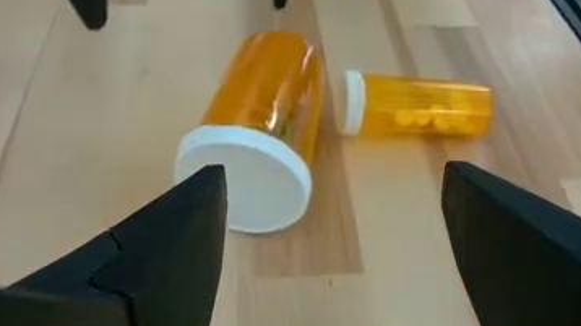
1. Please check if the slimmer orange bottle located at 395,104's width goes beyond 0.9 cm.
Yes
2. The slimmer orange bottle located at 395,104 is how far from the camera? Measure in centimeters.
21.2 cm
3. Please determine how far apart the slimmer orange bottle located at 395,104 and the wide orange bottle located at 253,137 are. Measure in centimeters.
7.5 cm
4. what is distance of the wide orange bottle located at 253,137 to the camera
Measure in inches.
6.4 in
